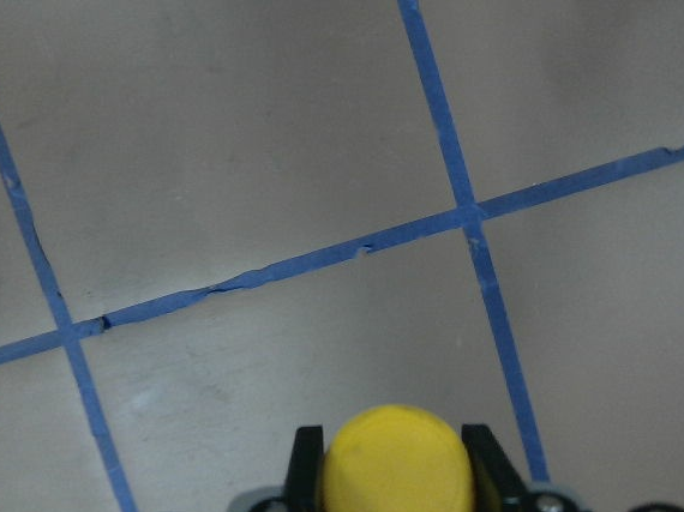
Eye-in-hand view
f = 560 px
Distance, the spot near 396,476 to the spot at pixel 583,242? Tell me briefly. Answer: Around 20.4 centimeters.
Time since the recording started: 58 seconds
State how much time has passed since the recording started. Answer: 58 seconds
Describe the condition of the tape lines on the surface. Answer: worn and torn in places
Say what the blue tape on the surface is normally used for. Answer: marking or masking areas
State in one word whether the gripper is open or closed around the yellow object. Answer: Closed
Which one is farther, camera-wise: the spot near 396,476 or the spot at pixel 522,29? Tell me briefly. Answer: Probably the spot at pixel 522,29.
